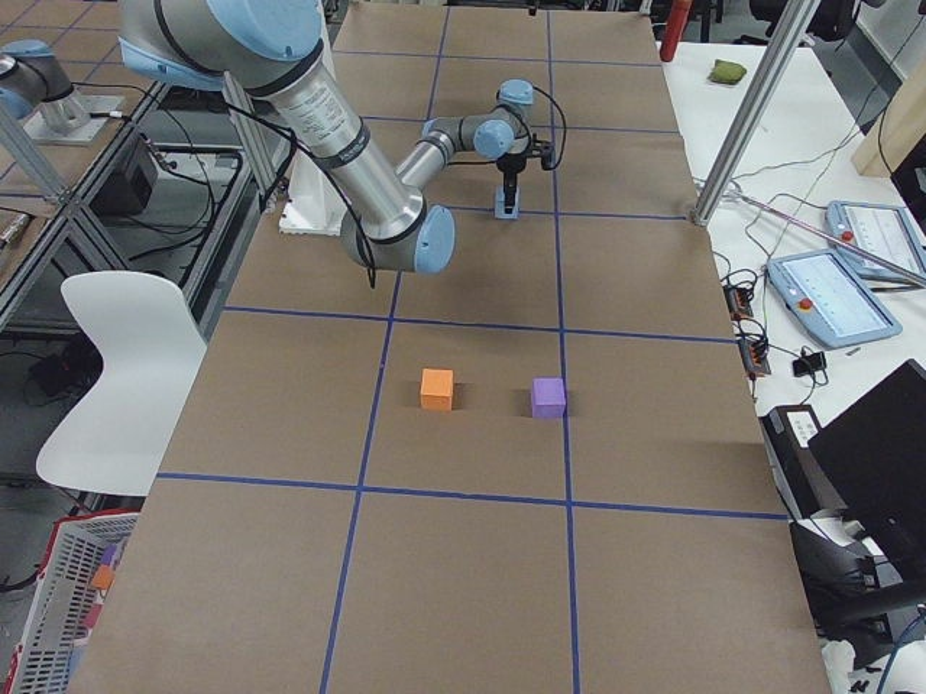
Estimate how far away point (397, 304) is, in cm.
127.4
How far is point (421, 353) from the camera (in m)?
1.194
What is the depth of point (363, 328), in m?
1.232
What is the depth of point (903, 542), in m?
0.879
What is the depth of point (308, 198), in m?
1.455
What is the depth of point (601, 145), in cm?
163.6
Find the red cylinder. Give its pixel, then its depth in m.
(676, 22), 2.012 m
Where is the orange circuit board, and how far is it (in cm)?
(754, 352), 127.7 cm
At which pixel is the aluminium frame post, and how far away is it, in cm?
(793, 22), 101.4 cm
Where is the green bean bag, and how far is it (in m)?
(728, 73), 2.015 m
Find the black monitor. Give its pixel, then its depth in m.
(874, 454), 0.866 m
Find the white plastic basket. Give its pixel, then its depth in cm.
(81, 554), 165.7 cm
